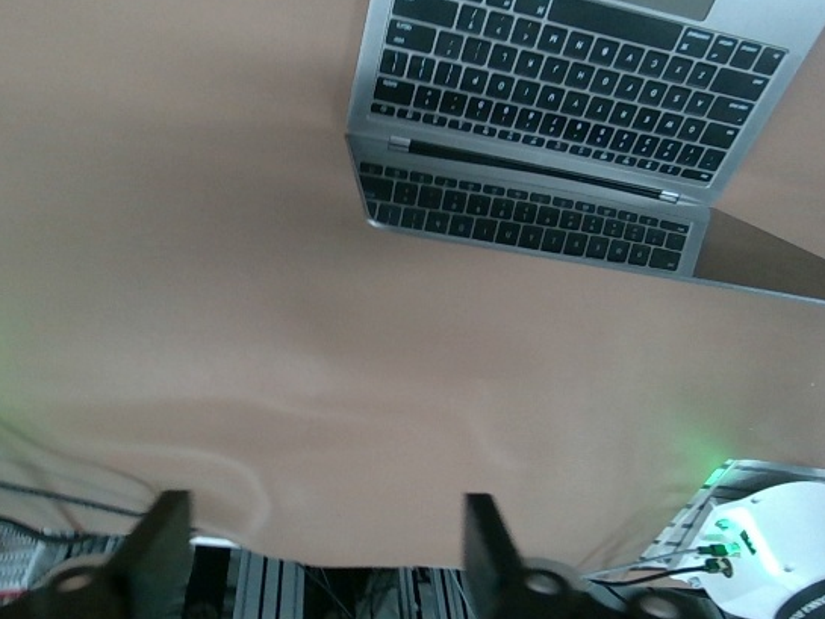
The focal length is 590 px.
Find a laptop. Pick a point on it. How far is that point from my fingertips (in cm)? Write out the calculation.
Where the fingertips would meet: at (328, 514), depth ~ 16.4 cm
Laptop: at (566, 82), depth ~ 40.7 cm
Ahead = object depth - fingertip depth = 40.7 - 16.4 = 24.3 cm
Right of the fingertips ~ 15.1 cm
Down from the fingertips ~ -20.9 cm
Straight-line distance = sqrt(ahead**2 + right**2 + down**2) = sqrt(24.3**2 + 15.1**2 + (-20.9)**2) = 35.4 cm
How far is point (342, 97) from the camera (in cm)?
41.0
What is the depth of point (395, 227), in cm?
23.6
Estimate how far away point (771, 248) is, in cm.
42.4
